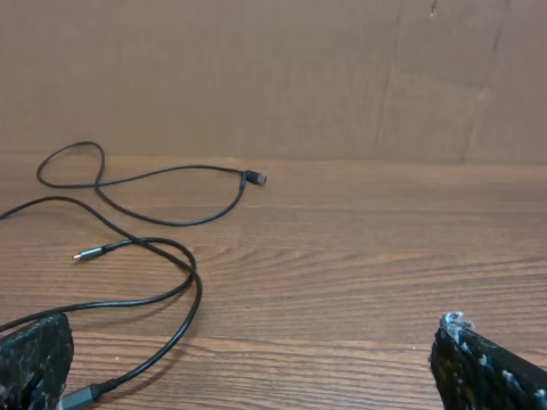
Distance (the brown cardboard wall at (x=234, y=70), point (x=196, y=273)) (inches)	13.3
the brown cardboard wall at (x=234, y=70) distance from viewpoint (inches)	22.0
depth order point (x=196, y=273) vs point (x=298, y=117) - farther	point (x=298, y=117)
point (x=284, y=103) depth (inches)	23.0
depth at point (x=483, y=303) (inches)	13.5
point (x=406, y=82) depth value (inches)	22.3
